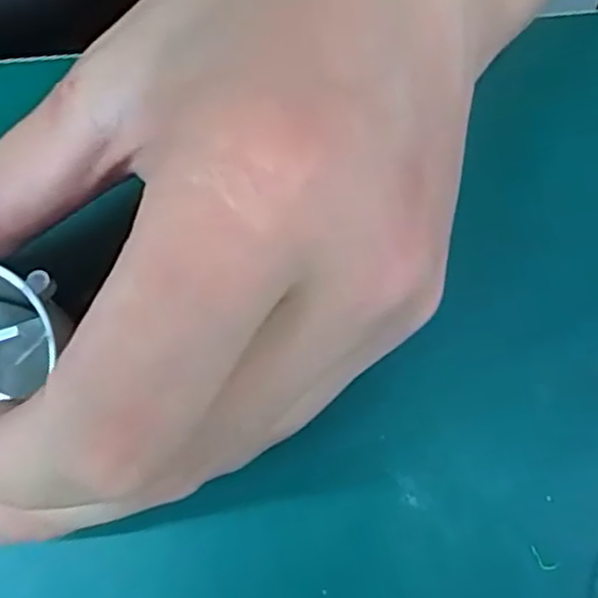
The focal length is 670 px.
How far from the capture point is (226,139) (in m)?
0.097

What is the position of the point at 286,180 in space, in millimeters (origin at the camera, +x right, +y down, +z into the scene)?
(-2, -17, 96)

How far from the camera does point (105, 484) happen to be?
0.298ft

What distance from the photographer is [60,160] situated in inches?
5.45

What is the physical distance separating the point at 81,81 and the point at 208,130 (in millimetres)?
51

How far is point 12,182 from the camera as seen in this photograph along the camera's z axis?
0.140m

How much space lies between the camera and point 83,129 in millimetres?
136

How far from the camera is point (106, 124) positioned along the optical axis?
0.133 m

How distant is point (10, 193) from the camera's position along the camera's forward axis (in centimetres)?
14.0

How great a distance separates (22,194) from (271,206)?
0.228ft

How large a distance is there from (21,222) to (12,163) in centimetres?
1.2

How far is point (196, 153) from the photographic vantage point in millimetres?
97

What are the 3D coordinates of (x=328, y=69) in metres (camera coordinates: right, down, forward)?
(0.005, -0.036, 0.107)

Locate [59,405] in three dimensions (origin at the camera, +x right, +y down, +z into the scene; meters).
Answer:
(-0.032, 0.014, 0.092)

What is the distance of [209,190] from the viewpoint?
3.74 inches
